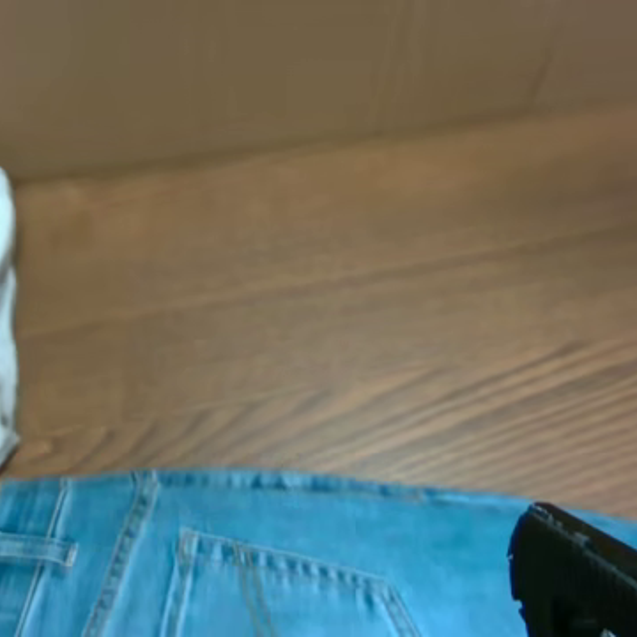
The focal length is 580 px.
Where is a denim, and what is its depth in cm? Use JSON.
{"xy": [168, 554], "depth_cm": 30.3}
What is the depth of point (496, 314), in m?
0.422
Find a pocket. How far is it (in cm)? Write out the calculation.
Pixel: (248, 590)
Endpoints: (170, 583), (390, 583)
Span in the image = 390 − 170 = 220 px
Actual span ≈ 11.5 cm
Distance from the camera = focal length × actual span ÷ span in the image = 580 × 11.5 ÷ 220 = 30.3 cm
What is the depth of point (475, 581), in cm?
30.6
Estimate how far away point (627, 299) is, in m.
0.426
